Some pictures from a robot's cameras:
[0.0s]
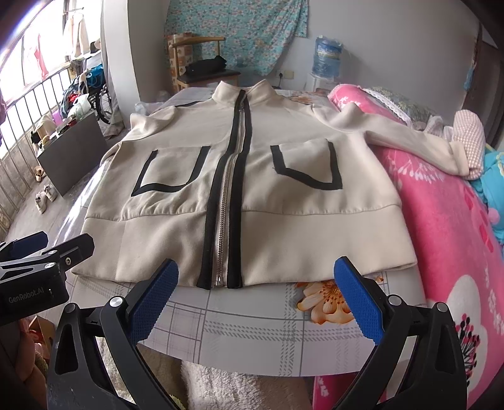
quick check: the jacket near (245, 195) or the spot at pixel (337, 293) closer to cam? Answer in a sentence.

For the jacket near (245, 195) versus the spot at pixel (337, 293), closer to the camera is the spot at pixel (337, 293).

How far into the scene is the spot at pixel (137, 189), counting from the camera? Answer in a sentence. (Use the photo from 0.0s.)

The scene depth at the spot at pixel (137, 189) is 270 mm.

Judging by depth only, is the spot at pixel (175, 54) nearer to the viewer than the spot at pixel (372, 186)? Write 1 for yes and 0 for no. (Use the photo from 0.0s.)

0

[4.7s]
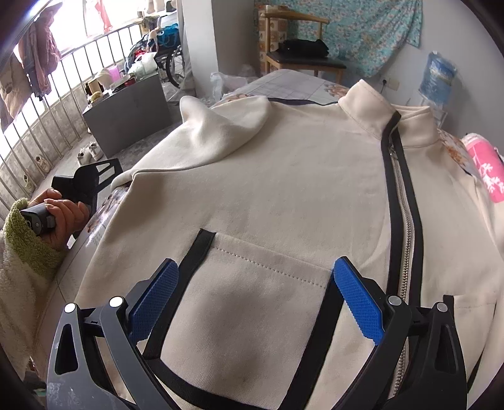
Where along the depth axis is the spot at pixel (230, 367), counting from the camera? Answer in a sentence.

The z-distance from the camera to the spot at pixel (230, 367) is 91 mm.

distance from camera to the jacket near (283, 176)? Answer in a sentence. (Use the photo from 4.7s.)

Measured from the camera, the jacket near (283, 176) is 179 mm away.

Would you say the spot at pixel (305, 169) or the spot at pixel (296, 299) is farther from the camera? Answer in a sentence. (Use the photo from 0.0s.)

Measured from the camera, the farther of the spot at pixel (305, 169) and the spot at pixel (296, 299) is the spot at pixel (305, 169).

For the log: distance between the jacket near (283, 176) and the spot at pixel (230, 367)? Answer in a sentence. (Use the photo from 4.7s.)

The spot at pixel (230, 367) lies at a distance from the jacket near (283, 176) of about 163 mm.

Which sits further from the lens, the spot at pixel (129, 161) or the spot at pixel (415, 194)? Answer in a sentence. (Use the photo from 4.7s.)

Checking the spot at pixel (415, 194) against the spot at pixel (129, 161), the farther from the camera turns out to be the spot at pixel (129, 161).

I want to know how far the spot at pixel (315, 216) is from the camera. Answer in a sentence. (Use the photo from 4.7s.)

The camera sees the spot at pixel (315, 216) at a depth of 150 mm.

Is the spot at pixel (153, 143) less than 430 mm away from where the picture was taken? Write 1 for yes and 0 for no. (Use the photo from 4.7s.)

0

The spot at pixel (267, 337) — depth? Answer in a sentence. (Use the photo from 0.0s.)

The camera sees the spot at pixel (267, 337) at a depth of 163 mm.

